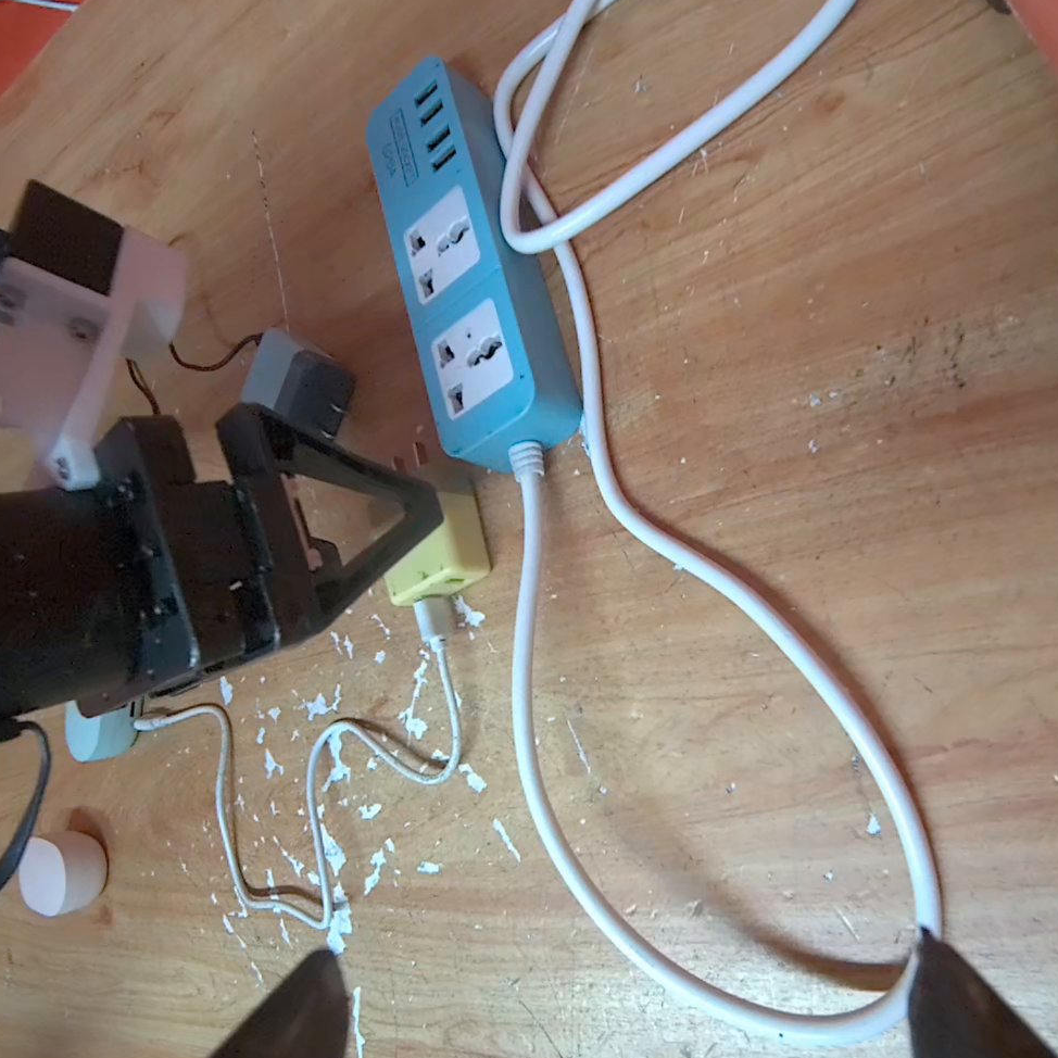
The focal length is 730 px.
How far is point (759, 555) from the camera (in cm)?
25.2
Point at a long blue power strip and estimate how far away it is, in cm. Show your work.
Pixel: (485, 323)
Edge pixels: (420, 65), (515, 442)
Apparent span = sqrt((515 - 420)^2 + (442 - 65)^2) = 389 px
Real span: about 16.2 cm
Distance from the camera = focal length * real span / apparent span = 730 * 16.2 / 389 = 30.4 cm
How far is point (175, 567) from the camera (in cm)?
20.0
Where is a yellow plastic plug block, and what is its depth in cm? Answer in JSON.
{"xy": [449, 563], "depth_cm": 29.8}
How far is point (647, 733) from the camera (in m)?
0.27
